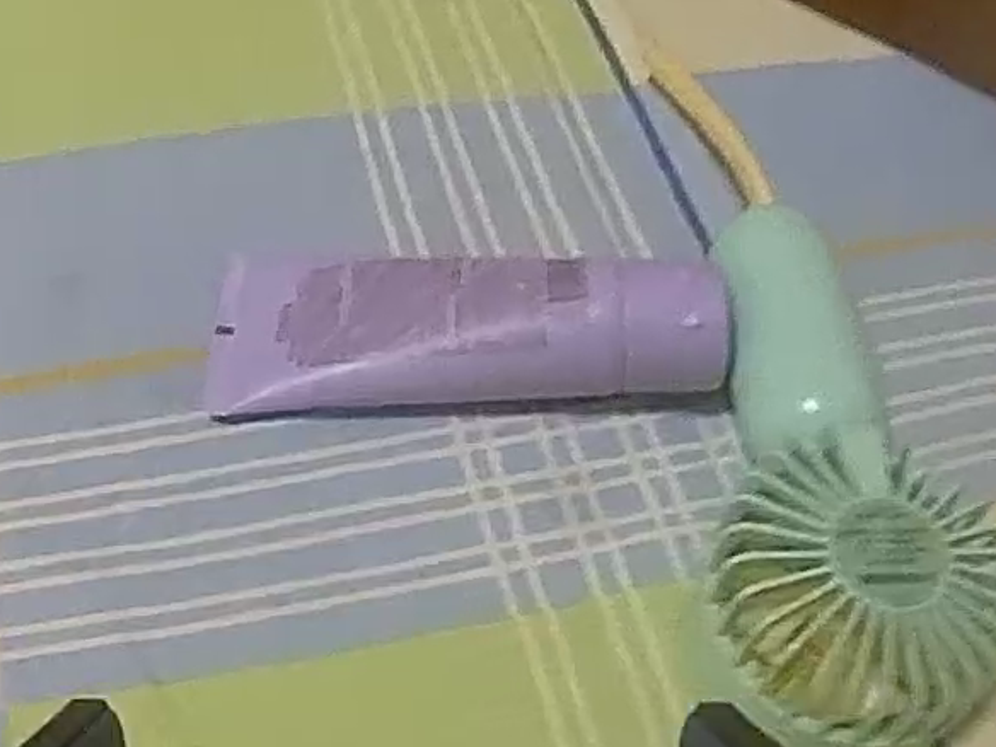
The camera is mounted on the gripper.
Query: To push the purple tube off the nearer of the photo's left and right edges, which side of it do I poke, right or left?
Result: Right
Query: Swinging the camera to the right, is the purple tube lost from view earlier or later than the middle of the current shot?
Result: Earlier
